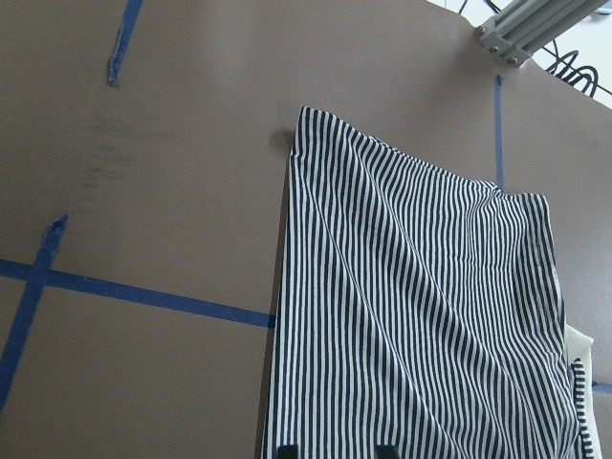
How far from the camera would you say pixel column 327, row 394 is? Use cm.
Approximately 33.0 centimeters.
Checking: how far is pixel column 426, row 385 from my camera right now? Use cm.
I'd say 36.8 centimeters.
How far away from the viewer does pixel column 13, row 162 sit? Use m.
Pixel column 13, row 162 sits about 0.284 meters away.
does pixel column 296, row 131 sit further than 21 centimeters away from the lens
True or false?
true
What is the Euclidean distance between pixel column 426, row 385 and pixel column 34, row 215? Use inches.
It comes to 12.4 inches.
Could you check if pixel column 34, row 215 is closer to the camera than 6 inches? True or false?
false
